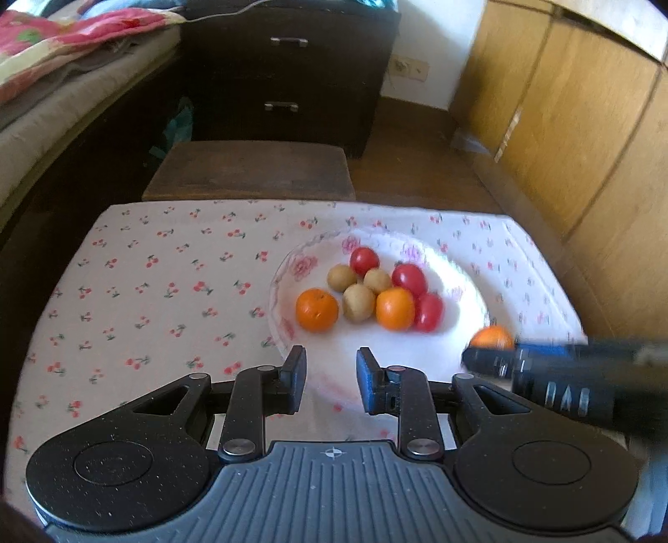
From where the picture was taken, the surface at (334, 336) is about 25.2 cm away.
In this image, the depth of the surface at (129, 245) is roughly 28.3 cm.
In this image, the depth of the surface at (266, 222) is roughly 33.9 cm.
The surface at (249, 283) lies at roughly 28.1 cm from the camera.
